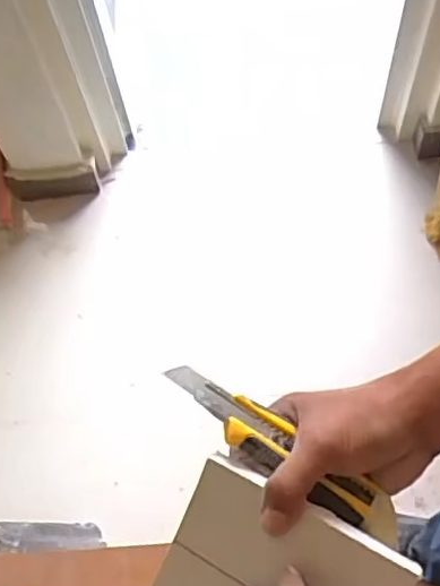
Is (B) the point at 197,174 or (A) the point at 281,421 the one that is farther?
(B) the point at 197,174

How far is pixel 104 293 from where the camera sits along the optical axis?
66.03 inches

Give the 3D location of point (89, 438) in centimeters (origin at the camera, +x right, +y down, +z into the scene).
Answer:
(-28.3, 31.8, 147.0)

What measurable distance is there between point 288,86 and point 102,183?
53.3 centimetres

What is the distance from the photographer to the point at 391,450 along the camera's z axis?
0.40 metres

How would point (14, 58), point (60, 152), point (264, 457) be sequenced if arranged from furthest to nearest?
point (60, 152), point (14, 58), point (264, 457)

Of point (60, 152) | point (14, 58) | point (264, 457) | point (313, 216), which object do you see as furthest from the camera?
point (313, 216)

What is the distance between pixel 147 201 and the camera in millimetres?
1839

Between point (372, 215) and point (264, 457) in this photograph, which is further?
point (372, 215)

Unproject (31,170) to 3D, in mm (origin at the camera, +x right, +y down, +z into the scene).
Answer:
(-441, -283, 1657)

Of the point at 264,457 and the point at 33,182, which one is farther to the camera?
the point at 33,182

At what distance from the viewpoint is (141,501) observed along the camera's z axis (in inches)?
55.02

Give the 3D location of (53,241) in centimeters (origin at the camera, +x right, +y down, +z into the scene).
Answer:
(-40.7, -12.2, 171.4)

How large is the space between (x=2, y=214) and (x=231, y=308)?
0.62 metres

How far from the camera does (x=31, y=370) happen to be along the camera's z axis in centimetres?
155.7

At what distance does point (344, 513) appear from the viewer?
0.40m

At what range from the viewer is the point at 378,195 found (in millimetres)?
1766

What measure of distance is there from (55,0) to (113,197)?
1.838 ft

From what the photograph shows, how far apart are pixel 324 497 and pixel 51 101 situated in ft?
4.27

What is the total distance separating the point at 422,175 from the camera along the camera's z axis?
5.703 feet

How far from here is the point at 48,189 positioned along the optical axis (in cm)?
171.2

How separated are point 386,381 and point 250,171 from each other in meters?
1.44

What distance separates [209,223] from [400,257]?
0.52 metres
